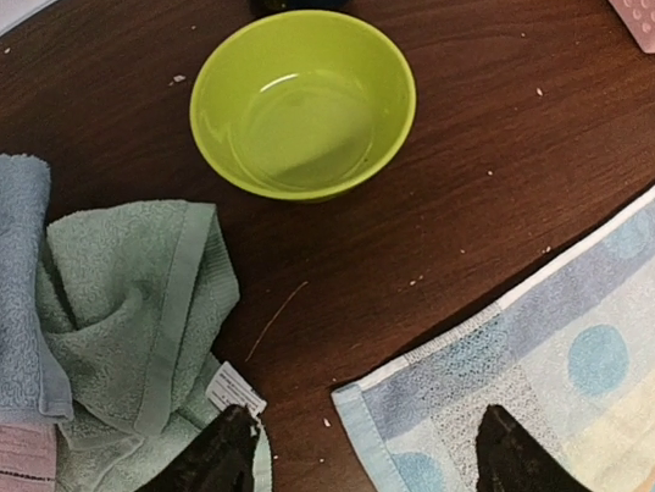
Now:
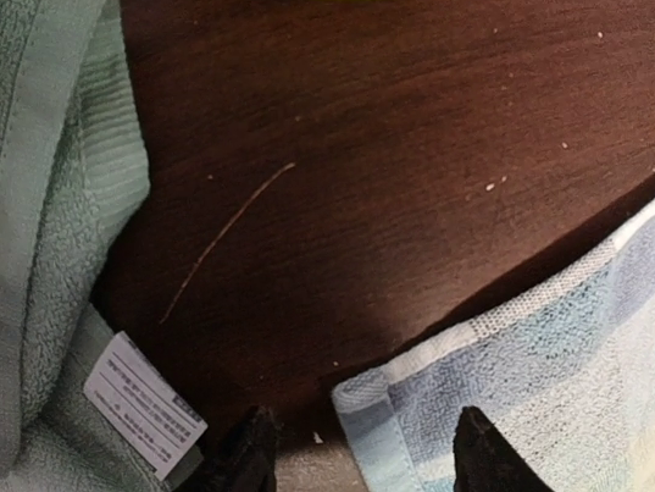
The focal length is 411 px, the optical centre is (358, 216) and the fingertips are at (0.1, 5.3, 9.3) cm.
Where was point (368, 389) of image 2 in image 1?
[350, 393]
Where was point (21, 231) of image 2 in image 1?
[179, 316]
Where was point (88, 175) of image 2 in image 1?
[211, 290]
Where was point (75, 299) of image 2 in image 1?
[205, 346]
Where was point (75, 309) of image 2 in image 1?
[204, 351]
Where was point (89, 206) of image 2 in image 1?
[212, 304]
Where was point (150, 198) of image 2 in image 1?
[240, 301]
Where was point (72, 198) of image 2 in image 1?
[204, 301]
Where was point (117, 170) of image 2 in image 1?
[224, 288]
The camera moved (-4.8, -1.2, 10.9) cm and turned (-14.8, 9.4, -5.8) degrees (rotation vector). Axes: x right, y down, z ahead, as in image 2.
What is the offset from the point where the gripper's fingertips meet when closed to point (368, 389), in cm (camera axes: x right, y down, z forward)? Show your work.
Same point in image 1: (350, 393)
Lens distortion: too large to triangulate
Depth by eye: about 10.7 cm
Right of the camera: about 0.3 cm
Down from the camera: about 4.8 cm
From the fingertips = (right, down, depth) - fingertips = (0.3, 4.8, 10.7) - (0.1, 5.3, 9.3) = (0.2, -0.5, 1.4) cm
Between the fingers? maybe
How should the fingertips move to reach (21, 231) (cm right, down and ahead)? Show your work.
Same point in image 1: (179, 316)
Lens distortion: too large to triangulate
Depth by eye: about 7.4 cm
Right of the camera: about -7.9 cm
Down from the camera: about 0.3 cm
From the fingertips = (right, down, depth) - fingertips = (-7.9, 0.3, 7.4) - (0.1, 5.3, 9.3) = (-8.0, -5.0, -1.9) cm
Between the fingers? no
